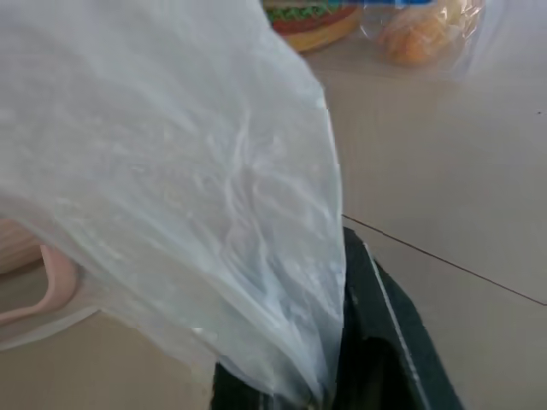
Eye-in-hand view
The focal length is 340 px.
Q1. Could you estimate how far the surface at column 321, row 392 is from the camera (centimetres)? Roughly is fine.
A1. around 6 centimetres

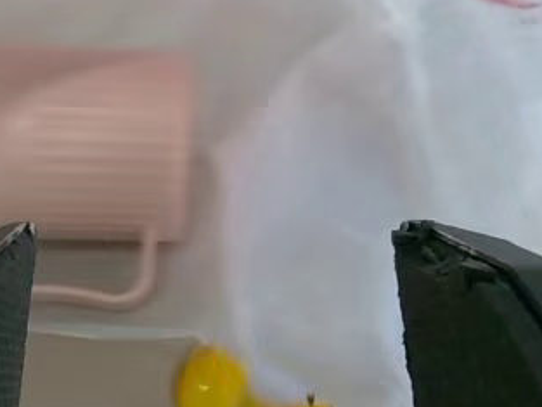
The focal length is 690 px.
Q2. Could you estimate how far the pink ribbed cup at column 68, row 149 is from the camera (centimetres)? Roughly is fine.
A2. around 22 centimetres

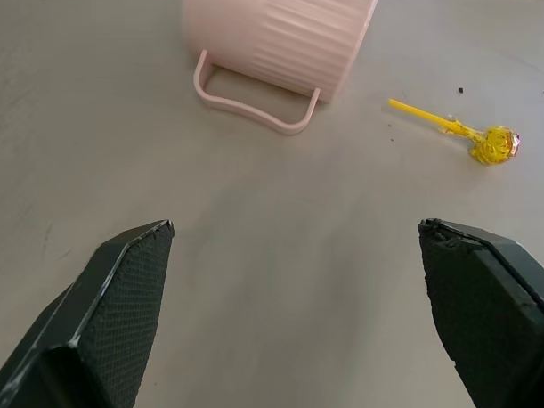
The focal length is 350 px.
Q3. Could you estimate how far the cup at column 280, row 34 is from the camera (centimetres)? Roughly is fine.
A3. around 18 centimetres

